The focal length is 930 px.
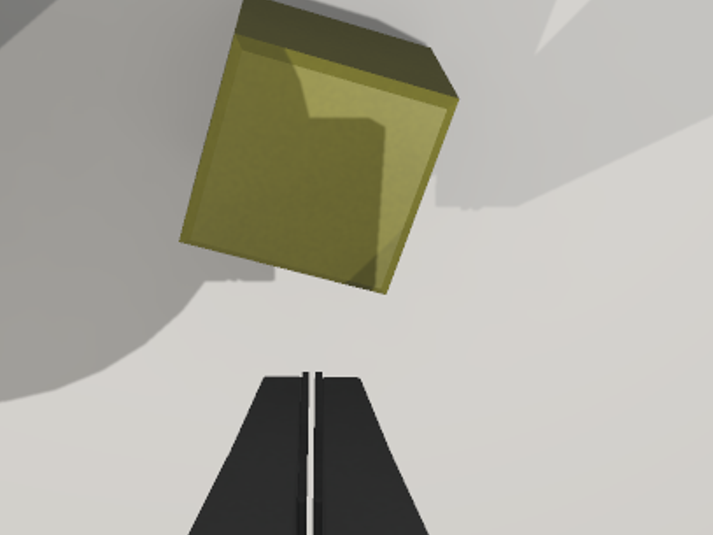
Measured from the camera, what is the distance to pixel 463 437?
0.157 meters

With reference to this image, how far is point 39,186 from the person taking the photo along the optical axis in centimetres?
13.2

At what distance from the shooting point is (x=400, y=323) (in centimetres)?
14.6

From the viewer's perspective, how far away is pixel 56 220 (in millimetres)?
135

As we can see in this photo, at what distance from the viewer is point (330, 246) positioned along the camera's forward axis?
0.362 feet

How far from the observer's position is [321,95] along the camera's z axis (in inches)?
4.00

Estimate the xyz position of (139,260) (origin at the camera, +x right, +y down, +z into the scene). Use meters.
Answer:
(-0.033, -0.001, 0.138)

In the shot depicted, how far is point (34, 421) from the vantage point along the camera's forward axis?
15.0 cm

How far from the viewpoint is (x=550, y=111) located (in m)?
0.132

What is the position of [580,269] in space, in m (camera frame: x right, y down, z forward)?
(0.034, 0.000, 0.144)

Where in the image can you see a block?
[317,146]
